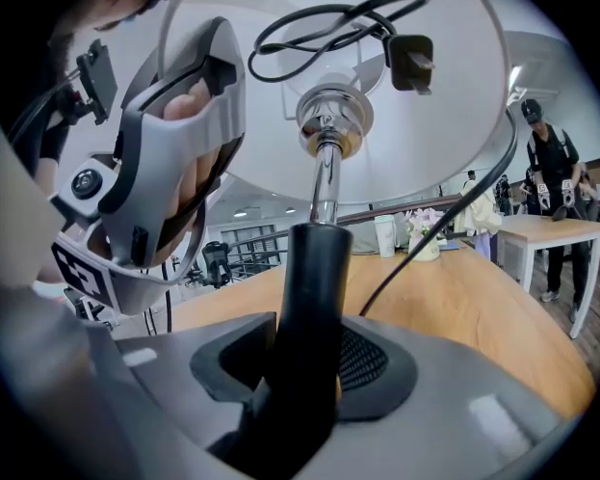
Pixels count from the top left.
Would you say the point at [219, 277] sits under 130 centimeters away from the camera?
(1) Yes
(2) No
(2) No

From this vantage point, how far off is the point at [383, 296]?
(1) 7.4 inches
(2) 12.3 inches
(2) 12.3 inches

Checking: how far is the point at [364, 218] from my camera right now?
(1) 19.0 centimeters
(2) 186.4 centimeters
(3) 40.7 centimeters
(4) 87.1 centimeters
(4) 87.1 centimeters

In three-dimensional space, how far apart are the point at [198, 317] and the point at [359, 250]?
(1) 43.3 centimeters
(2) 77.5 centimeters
(2) 77.5 centimeters

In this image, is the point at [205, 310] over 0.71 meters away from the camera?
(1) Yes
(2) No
(2) No

